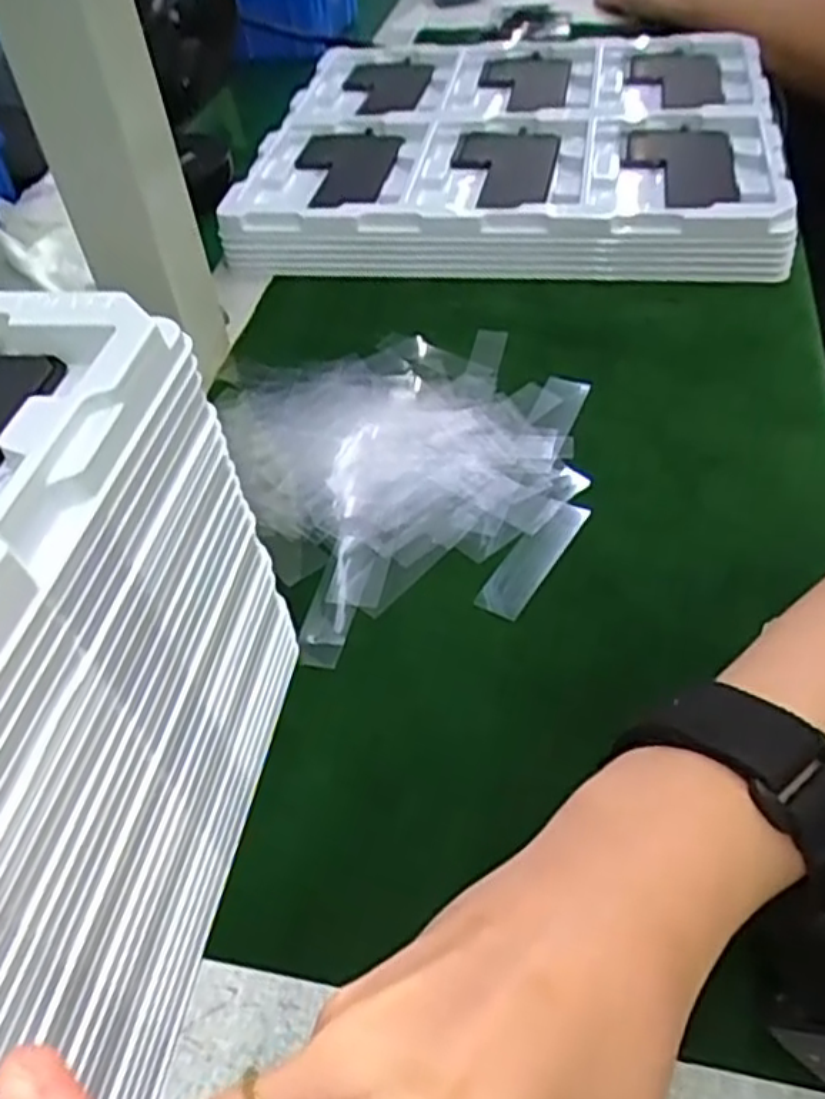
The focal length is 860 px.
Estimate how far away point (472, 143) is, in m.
0.521
